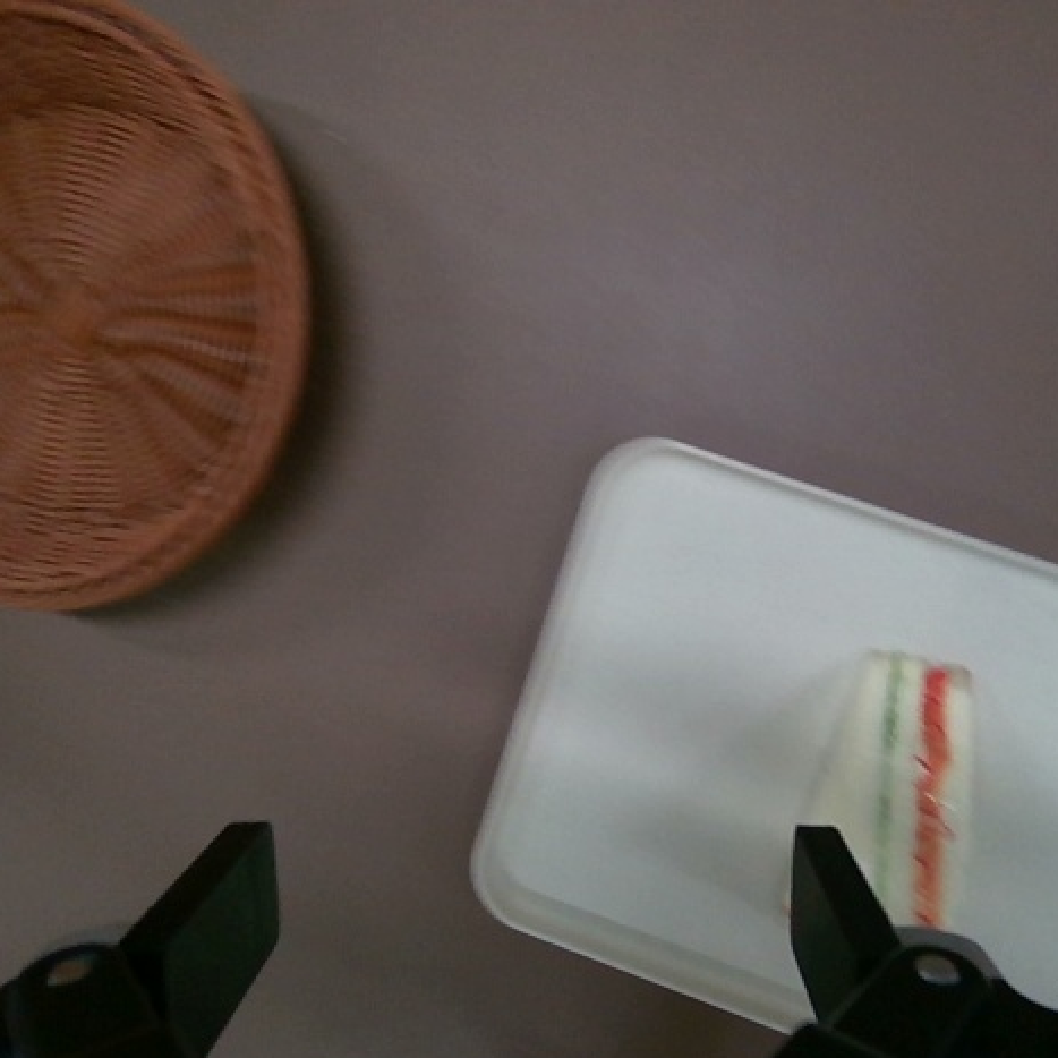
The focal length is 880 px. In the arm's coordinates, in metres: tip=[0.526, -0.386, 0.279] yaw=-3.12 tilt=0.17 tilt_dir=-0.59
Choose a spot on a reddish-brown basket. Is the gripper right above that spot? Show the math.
Reddish-brown basket: pixel (69, 297)
Where the gripper would land: (660, 622)
Offset right in the image ≈ -0.309 m
Offset up in the image ≈ 0.172 m
Image right, in the arm's axes = (cos(yaw), sin(yaw)) = (cos(-3.12), sin(-3.12)) = (-1.000, -0.022)
Image up, in the arm's axes = (-sin(yaw), cos(yaw)) = (0.022, -1.000)
Move = offset right × image right + offset up × image up = -0.309 × (-1.000, -0.022) + 0.172 × (0.022, -1.000) = (0.313, -0.165) m
New position = tip + move = (0.526, -0.386) + (0.313, -0.165) = (0.839, -0.551) m
Distance to move = √(0.313² + (-0.165)²) = 0.354 m
Lined up (within 0.02 m)? 0.354 ≥ 0.02, so no
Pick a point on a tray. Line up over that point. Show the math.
Tray: pixel (714, 615)
Where the gripper would land: (660, 622)
Offset right in the image ≈ 0.027 m
Offset up in the image ≈ 0.003 m
Image right, in the arm's axes = (cos(yaw), sin(yaw)) = (cos(-3.12), sin(-3.12)) = (-1.000, -0.022)
Image up, in the arm's axes = (-sin(yaw), cos(yaw)) = (0.022, -1.000)
Move = offset right × image right + offset up × image up = 0.027 × (-1.000, -0.022) + 0.003 × (0.022, -1.000) = (-0.027, -0.004) m
New position = tip + move = (0.526, -0.386) + (-0.027, -0.004) = (0.499, -0.390) m
Distance to move = √((-0.027)² + (-0.004)²) = 0.027 m
Lined up already (within 0.02 m)? 0.027 ≥ 0.02, so no
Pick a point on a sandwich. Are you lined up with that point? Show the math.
Sandwich: pixel (911, 773)
Where the gripper would land: (660, 622)
Offset right in the image ≈ 0.121 m
Offset up in the image ≈ -0.074 m
Image right, in the arm's axes = (cos(yaw), sin(yaw)) = (cos(-3.12), sin(-3.12)) = (-1.000, -0.022)
Image up, in the arm's axes = (-sin(yaw), cos(yaw)) = (0.022, -1.000)
Move = offset right × image right + offset up × image up = 0.121 × (-1.000, -0.022) + (-0.074) × (0.022, -1.000) = (-0.123, 0.071) m
New position = tip + move = (0.526, -0.386) + (-0.123, 0.071) = (0.403, -0.315) m
Distance to move = √((-0.123)² + 0.071²) = 0.142 m
Lined up (within 0.02 m)? 0.142 ≥ 0.02, so no
